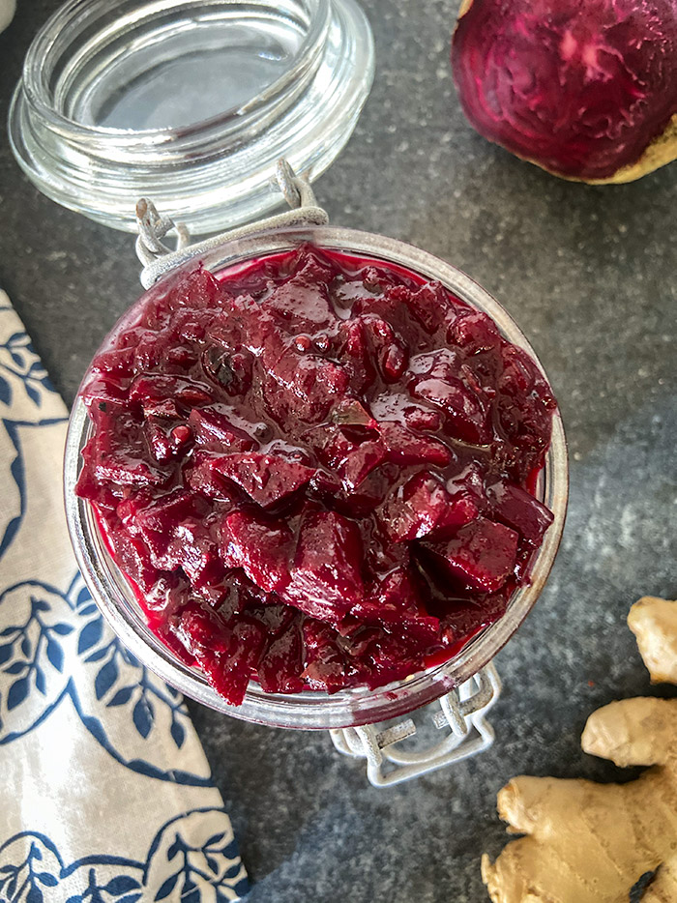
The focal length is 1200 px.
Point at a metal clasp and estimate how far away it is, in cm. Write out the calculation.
Location: (187, 250)
Edges: (136, 252), (314, 198)
Span in pixels = sqrt((314 - 136)**2 + (252 - 198)**2) = 186 px
Physical span ~ 3.9 cm
Distance from the camera = focal length * physical span / span in pixels = 1200 * 3.9 / 186 = 25.2 cm
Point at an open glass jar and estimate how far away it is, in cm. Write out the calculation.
Location: (347, 699)
Edges: (312, 726), (316, 208)
Span in pixels = sqrt((316 - 312)**2 + (726 - 208)**2) = 518 px
Physical span ~ 10.4 cm
Distance from the camera = focal length * physical span / span in pixels = 1200 * 10.4 / 518 = 24.1 cm
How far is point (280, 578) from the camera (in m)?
0.199
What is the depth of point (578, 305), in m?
0.295
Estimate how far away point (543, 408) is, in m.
0.221
